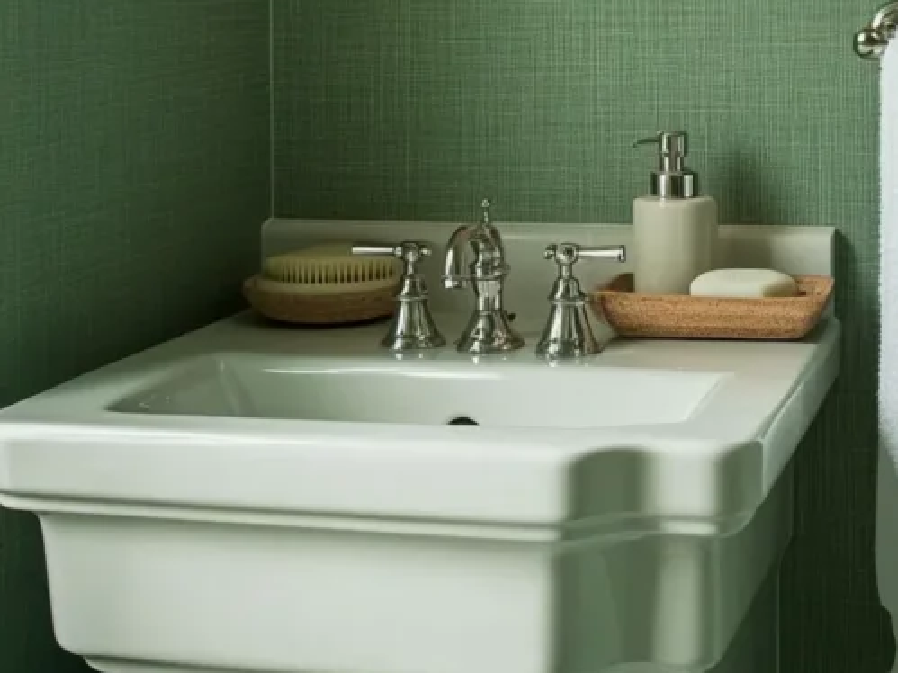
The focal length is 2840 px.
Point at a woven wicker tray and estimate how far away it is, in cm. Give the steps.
Pixel: (715, 314)
Edges: (603, 314), (826, 308)
Apparent size = √((826 - 603)² + (314 - 308)²) = 223 px
Physical size ≈ 19.2 cm
Depth = focal length · physical size / apparent size = 2840 · 19.2 / 223 = 244.5 cm
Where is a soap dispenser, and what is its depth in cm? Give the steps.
Pixel: (672, 222)
Edges: (672, 296), (673, 132)
Apparent size = √((673 - 672)² + (296 - 132)²) = 164 px
Physical size ≈ 14.6 cm
Depth = focal length · physical size / apparent size = 2840 · 14.6 / 164 = 252.8 cm
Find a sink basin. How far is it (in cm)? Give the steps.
Pixel: (427, 396)
Edges: (117, 402), (708, 396)
Apparent size = √((708 - 117)² + (402 - 396)²) = 591 px
Physical size ≈ 49.1 cm
Depth = focal length · physical size / apparent size = 2840 · 49.1 / 591 = 235.9 cm
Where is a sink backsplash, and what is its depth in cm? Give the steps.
Pixel: (535, 243)
Edges: (263, 249), (834, 254)
Apparent size = √((834 - 263)² + (254 - 249)²) = 571 px
Physical size ≈ 52.8 cm
Depth = focal length · physical size / apparent size = 2840 · 52.8 / 571 = 262.6 cm
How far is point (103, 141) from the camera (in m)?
2.398
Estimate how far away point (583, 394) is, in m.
2.335
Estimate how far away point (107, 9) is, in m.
2.403
